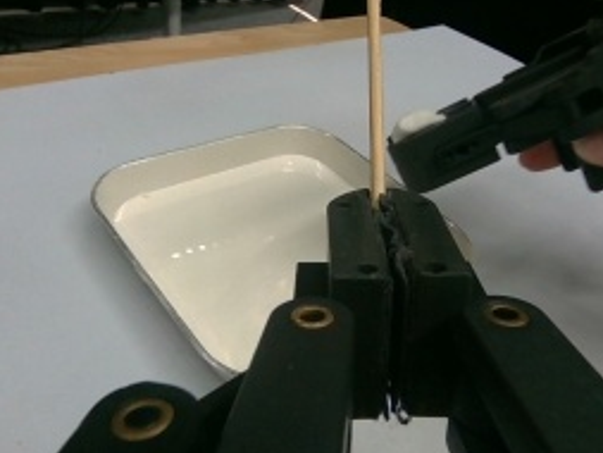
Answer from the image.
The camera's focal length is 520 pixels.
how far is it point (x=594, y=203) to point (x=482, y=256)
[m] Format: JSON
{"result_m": 0.121}
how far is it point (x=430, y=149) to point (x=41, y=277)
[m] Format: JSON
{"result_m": 0.174}
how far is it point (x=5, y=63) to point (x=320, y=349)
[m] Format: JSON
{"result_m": 0.442}
